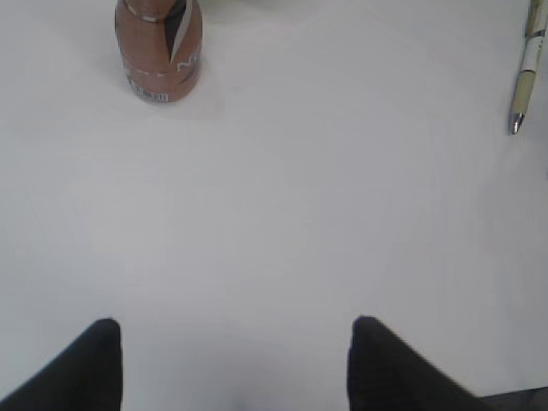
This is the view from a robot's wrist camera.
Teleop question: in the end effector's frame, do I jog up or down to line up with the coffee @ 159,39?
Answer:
Up.
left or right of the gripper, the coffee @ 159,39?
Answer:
Left.
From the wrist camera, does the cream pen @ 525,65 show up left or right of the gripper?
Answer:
Right.
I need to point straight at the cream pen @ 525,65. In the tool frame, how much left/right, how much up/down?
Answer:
24.4 centimeters right; 3.8 centimeters up.
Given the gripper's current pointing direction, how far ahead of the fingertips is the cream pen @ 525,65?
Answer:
About 34.8 centimeters.
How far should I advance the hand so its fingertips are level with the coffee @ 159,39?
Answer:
About 22.8 centimeters.
